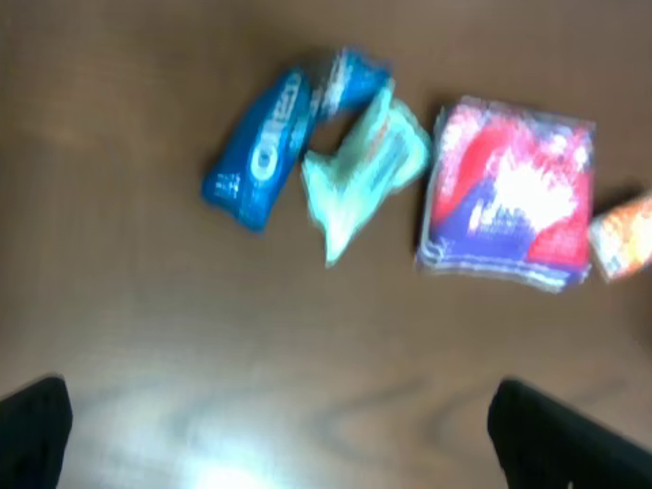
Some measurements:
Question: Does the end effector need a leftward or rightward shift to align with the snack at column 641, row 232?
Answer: For the snack at column 641, row 232, it's right.

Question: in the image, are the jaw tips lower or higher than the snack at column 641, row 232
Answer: In the image, the jaw tips appear lower than the snack at column 641, row 232.

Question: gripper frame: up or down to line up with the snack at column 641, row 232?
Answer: Shift down.

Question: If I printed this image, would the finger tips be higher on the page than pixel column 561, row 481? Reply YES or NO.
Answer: YES.

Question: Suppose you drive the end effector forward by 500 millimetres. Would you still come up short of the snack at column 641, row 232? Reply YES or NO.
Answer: NO

